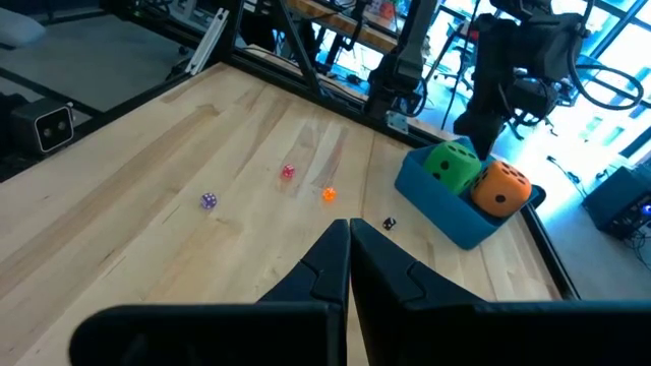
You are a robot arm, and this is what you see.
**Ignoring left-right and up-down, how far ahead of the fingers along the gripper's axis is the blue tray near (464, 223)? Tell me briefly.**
0.352 metres forward.

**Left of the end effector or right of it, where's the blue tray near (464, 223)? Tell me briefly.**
Right.

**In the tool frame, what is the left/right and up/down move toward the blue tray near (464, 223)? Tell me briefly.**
Move the gripper 0.203 metres right and 0.182 metres down.

